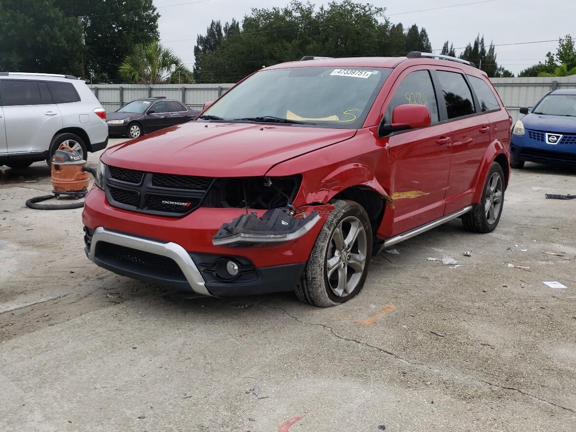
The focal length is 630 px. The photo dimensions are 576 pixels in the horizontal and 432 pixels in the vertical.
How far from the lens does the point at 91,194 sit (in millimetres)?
4676

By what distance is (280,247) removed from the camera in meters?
3.95

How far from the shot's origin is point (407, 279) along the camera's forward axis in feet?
17.4

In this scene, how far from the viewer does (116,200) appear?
4.36 metres

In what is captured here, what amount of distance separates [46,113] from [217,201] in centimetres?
779

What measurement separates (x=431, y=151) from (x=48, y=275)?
343 centimetres

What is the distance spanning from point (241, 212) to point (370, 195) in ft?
4.24

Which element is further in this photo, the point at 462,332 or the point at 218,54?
the point at 218,54

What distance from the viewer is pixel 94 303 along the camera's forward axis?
4.51 meters

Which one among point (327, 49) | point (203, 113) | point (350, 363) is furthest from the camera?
point (327, 49)

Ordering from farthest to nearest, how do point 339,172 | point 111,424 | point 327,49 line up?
point 327,49 → point 339,172 → point 111,424

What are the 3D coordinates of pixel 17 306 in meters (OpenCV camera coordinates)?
(-1.94, 0.65, 4.42)

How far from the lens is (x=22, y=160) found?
10517mm

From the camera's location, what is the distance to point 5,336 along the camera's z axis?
389 centimetres

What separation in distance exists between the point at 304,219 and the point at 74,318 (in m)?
1.71

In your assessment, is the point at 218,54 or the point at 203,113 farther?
the point at 218,54

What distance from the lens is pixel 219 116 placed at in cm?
540

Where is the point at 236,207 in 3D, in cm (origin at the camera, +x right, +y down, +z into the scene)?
(-33, -5, 399)

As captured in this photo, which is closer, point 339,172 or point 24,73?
point 339,172

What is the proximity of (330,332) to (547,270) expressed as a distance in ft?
8.75

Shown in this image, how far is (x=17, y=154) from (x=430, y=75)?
290 inches

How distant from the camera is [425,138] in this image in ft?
17.8

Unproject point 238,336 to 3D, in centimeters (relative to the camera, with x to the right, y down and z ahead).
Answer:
(-31, 76, 396)
